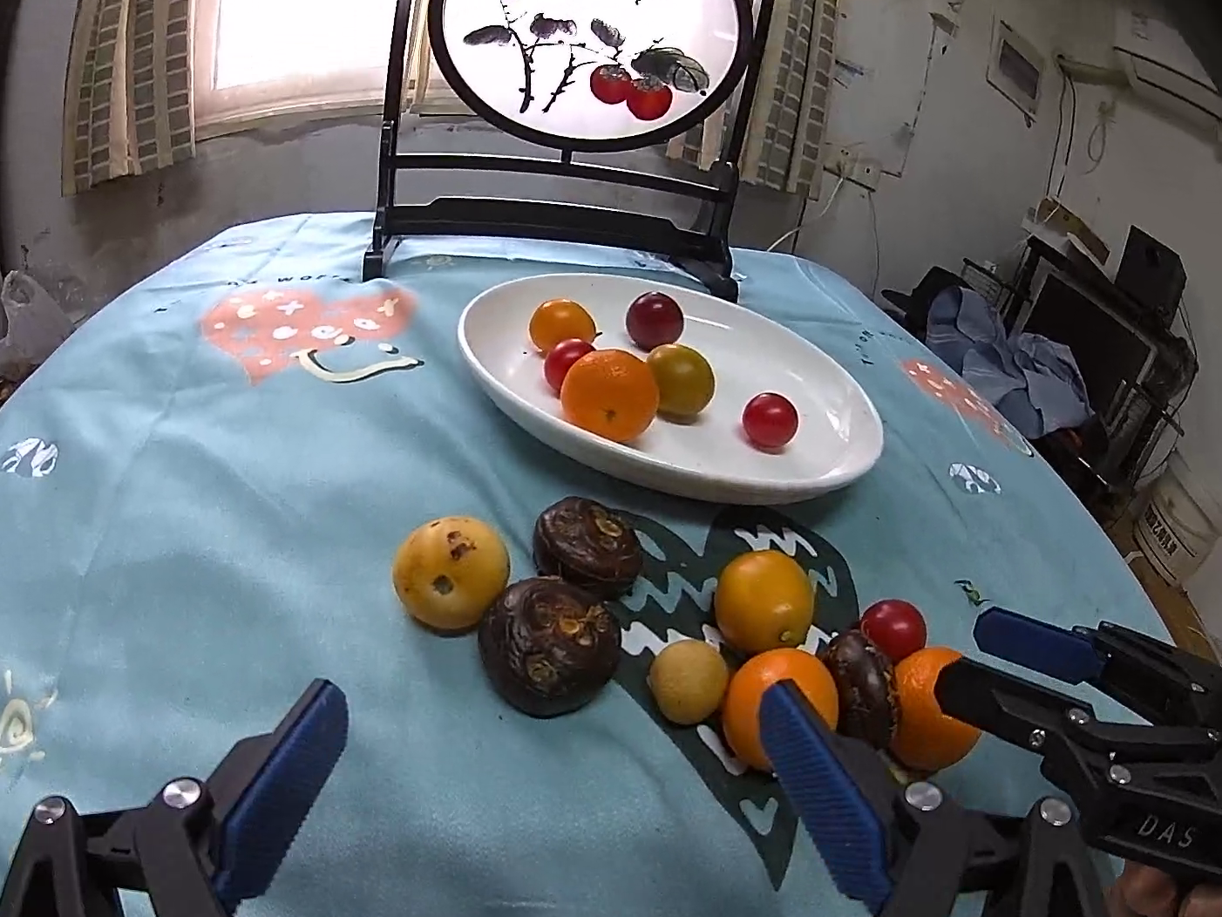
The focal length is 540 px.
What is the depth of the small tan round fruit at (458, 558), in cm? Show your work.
Actual size: about 3.8 cm
Endpoints: (413, 617), (485, 524)
Apparent size = sqrt((485 - 413)^2 + (617 - 524)^2) = 118 px
Depth = focal length * actual size / apparent size = 540 * 3.8 / 118 = 17.4 cm
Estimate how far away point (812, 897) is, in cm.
11.9
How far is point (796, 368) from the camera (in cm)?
34.3
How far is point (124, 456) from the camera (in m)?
0.206
